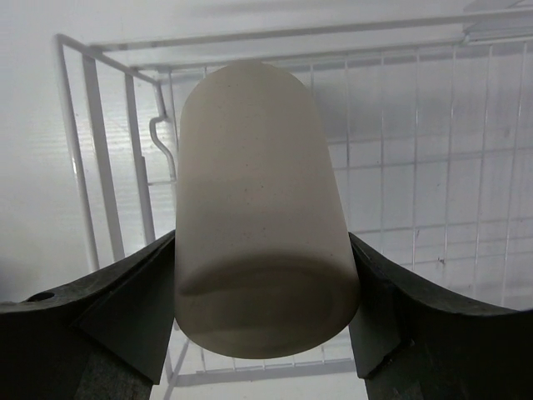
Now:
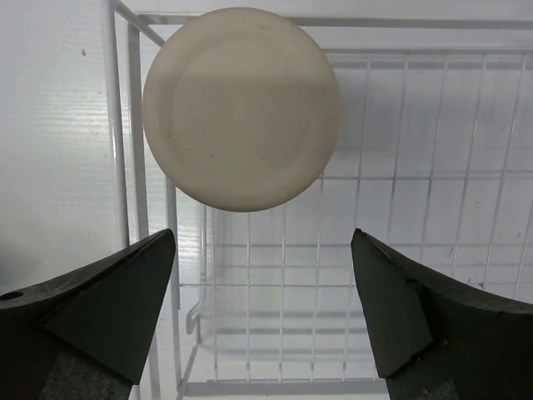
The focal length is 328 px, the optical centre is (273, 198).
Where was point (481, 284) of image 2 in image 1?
[442, 261]
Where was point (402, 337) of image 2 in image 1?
on the gripper
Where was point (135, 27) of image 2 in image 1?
[89, 57]
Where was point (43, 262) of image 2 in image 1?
[39, 272]
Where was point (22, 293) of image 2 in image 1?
on the gripper
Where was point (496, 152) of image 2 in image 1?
[440, 137]
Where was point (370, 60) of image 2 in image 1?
[312, 64]
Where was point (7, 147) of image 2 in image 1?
[0, 170]
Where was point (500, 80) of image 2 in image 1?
[435, 71]
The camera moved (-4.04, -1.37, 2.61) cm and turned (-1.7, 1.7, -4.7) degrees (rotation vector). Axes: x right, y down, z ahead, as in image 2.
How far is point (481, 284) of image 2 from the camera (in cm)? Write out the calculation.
In image 1: (442, 261)
Lens distortion: small
With the camera's turn undone = (442, 261) rotated by (1.7, -1.7, 4.7) degrees = (424, 263)
Parallax in x = 424 - 481 = -57 px
Pixels from centre = 424 - 273 = 151 px
Depth = (focal length * move right - pixels from centre * move ahead) / parallax = (328 * (-4.04) - 151 * 2.61) / (-57) = (-1325.12 - 394.11) / (-57) = -1719.23 / (-57) = 30.2 cm
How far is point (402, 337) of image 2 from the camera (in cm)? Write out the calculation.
In image 1: it moves with the camera, so can't triangulate
Depth by eye ~ 9.0 cm
